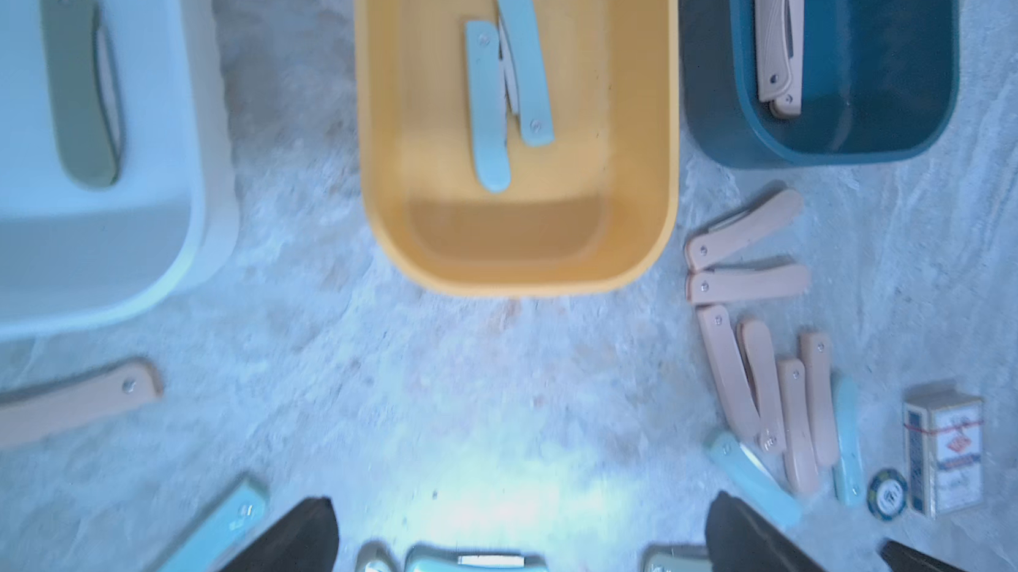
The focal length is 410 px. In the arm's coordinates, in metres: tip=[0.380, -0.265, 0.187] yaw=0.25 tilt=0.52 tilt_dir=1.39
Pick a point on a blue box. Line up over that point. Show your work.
Blue box: at (943, 21)
Where the gripper would land: (463, 363)
Offset right in the image: about 0.298 m
Offset up in the image: about 0.202 m
Image right, in the arm's axes = (cos(yaw), sin(yaw)) = (cos(0.25), sin(0.25)) = (0.969, 0.247)
Image up, in the arm's axes = (-sin(yaw), cos(yaw)) = (-0.247, 0.969)
Move = offset right * image right + offset up * image up = 0.298 * (0.969, 0.247) + 0.202 * (-0.247, 0.969) = (0.239, 0.269) m
Goal = tip + move = (0.380, -0.265) + (0.239, 0.269) = (0.619, 0.004) m
Length of the move = sqrt(0.239^2 + 0.269^2) = 0.360 m
Already lined up (within 0.02 m)? 0.360 >= 0.02, so no
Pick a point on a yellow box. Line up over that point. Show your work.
Yellow box: at (667, 84)
Where the gripper would land: (463, 363)
Offset right in the image: about 0.104 m
Offset up in the image: about 0.147 m
Image right, in the arm's axes = (cos(yaw), sin(yaw)) = (cos(0.25), sin(0.25)) = (0.969, 0.247)
Image up, in the arm's axes = (-sin(yaw), cos(yaw)) = (-0.247, 0.969)
Move = offset right * image right + offset up * image up = 0.104 * (0.969, 0.247) + 0.147 * (-0.247, 0.969) = (0.064, 0.168) m
Goal = tip + move = (0.380, -0.265) + (0.064, 0.168) = (0.444, -0.097) m
Length of the move = sqrt(0.064^2 + 0.168^2) = 0.180 m
Already lined up (within 0.02 m)? 0.180 >= 0.02, so no
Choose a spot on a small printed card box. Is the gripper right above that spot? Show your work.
Small printed card box: at (943, 447)
Where the gripper would land: (463, 363)
Offset right in the image: about 0.374 m
Offset up in the image: about -0.077 m
Image right, in the arm's axes = (cos(yaw), sin(yaw)) = (cos(0.25), sin(0.25)) = (0.969, 0.247)
Image up, in the arm's axes = (-sin(yaw), cos(yaw)) = (-0.247, 0.969)
Move = offset right * image right + offset up * image up = 0.374 * (0.969, 0.247) + (-0.077) * (-0.247, 0.969) = (0.381, 0.018) m
Goal = tip + move = (0.380, -0.265) + (0.381, 0.018) = (0.761, -0.247) m
Length of the move = sqrt(0.381^2 + 0.018^2) = 0.381 m
Lined up (within 0.02 m)? 0.381 >= 0.02, so no
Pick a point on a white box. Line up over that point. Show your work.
White box: at (192, 161)
Where the gripper would land: (463, 363)
Offset right in the image: about -0.116 m
Offset up in the image: about 0.097 m
Image right, in the arm's axes = (cos(yaw), sin(yaw)) = (cos(0.25), sin(0.25)) = (0.969, 0.247)
Image up, in the arm's axes = (-sin(yaw), cos(yaw)) = (-0.247, 0.969)
Move = offset right * image right + offset up * image up = -0.116 * (0.969, 0.247) + 0.097 * (-0.247, 0.969) = (-0.136, 0.065) m
Goal = tip + move = (0.380, -0.265) + (-0.136, 0.065) = (0.244, -0.200) m
Length of the move = sqrt((-0.136)^2 + 0.065^2) = 0.151 m
Already lined up (within 0.02 m)? 0.151 >= 0.02, so no
